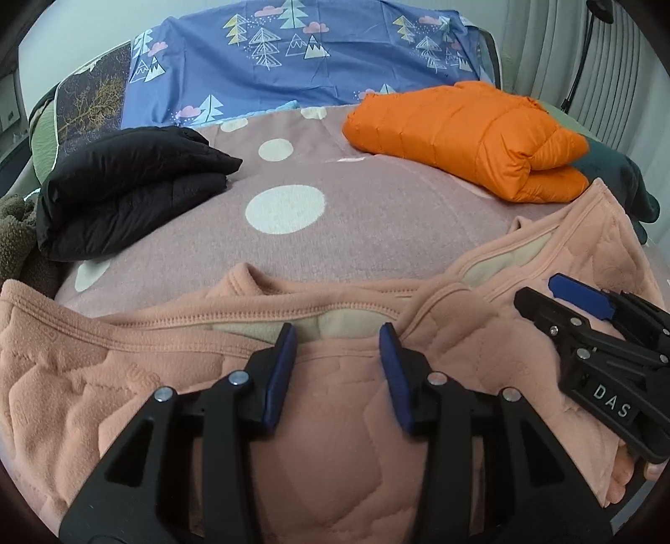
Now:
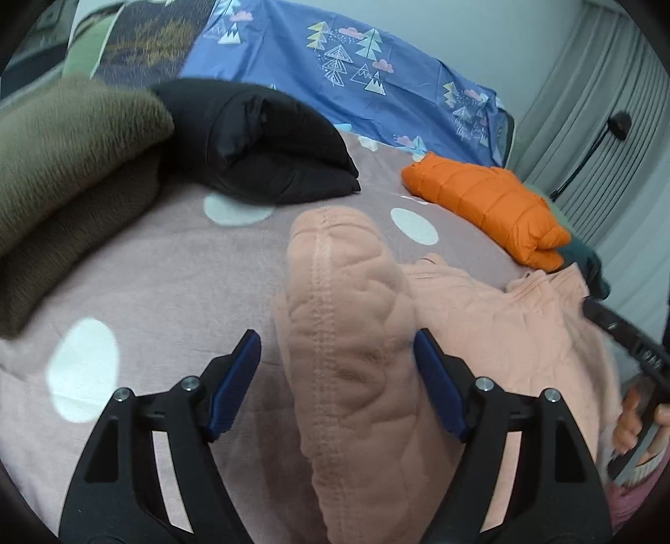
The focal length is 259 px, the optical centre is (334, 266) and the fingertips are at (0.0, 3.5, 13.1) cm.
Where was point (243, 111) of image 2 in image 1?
[42, 203]
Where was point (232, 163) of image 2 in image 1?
[49, 247]
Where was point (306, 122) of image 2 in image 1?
[108, 163]
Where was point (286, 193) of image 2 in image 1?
[109, 243]
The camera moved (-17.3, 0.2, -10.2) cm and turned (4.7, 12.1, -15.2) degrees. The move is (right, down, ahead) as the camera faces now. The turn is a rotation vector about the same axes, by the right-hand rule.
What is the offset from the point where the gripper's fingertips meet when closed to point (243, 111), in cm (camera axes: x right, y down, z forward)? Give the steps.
In image 1: (42, 203)
Lens distortion: too large to triangulate
Estimated depth: about 15.6 cm
Right of the camera: about -6.7 cm
Down from the camera: about -11.4 cm
From the fingertips = (right, down, depth) - fingertips = (-6.7, -11.4, 15.6) - (0.0, 3.5, 13.1) = (-6.7, -14.9, 2.5) cm
Between the fingers? no
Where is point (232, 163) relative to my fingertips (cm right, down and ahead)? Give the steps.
In image 1: (49, 247)
Lens distortion: too large to triangulate
Estimated depth: about 16.8 cm
Right of the camera: about -7.5 cm
Down from the camera: about -7.5 cm
From the fingertips = (right, down, depth) - fingertips = (-7.5, -7.5, 16.8) - (0.0, 3.5, 13.1) = (-7.5, -11.0, 3.7) cm
Between the fingers? no
